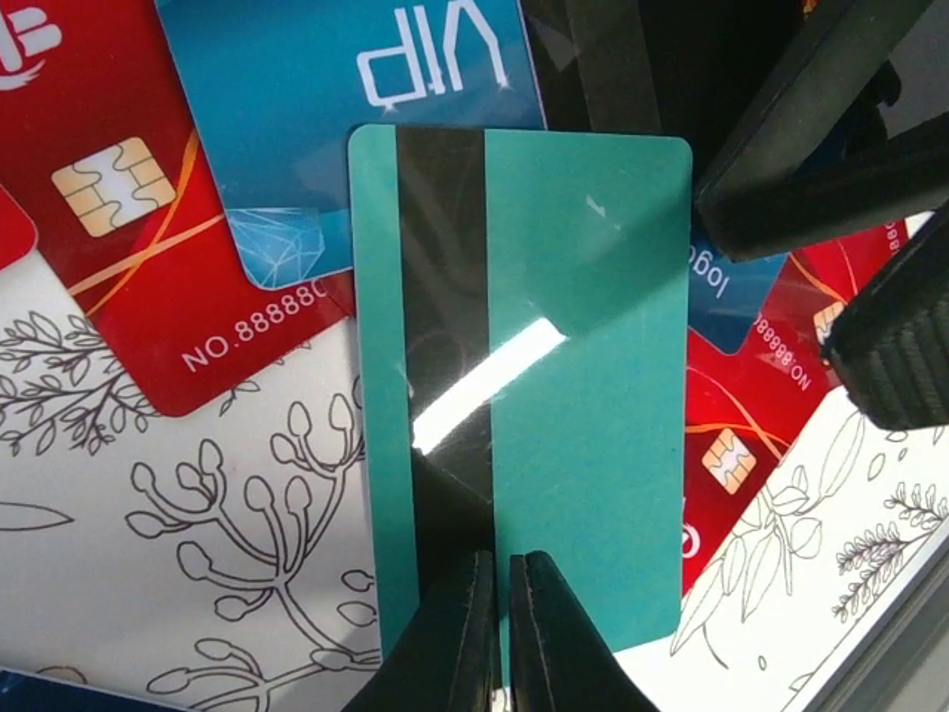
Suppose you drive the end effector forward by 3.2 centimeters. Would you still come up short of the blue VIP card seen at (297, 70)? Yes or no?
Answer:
no
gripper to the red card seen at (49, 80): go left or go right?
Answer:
left
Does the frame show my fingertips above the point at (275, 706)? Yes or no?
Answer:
yes
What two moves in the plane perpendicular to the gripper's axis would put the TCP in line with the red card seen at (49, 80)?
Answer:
left 5.2 centimeters; up 6.9 centimeters
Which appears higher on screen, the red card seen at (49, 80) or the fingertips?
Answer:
the red card seen at (49, 80)
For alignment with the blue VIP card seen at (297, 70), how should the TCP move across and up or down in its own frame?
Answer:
left 2.6 centimeters; up 7.0 centimeters
